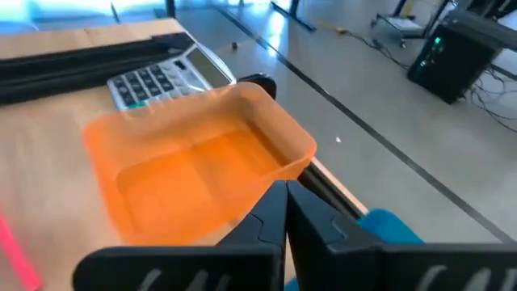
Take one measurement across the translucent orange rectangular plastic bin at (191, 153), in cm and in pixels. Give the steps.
Actual size ≈ 14.1 cm
Edge pixels: (185, 97), (227, 222)
Apparent size = √((227 - 185)² + (222 - 97)²) = 132 px
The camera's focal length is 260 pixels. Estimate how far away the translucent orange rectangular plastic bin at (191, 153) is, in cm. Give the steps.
Depth = focal length × actual size / apparent size = 260 × 14.1 / 132 = 27.8 cm
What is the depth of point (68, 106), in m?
0.33
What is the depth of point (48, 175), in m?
0.26
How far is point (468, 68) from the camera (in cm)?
209.4
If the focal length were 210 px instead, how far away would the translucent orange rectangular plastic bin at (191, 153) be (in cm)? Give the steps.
Depth = focal length × actual size / apparent size = 210 × 14.1 / 132 = 22.4 cm
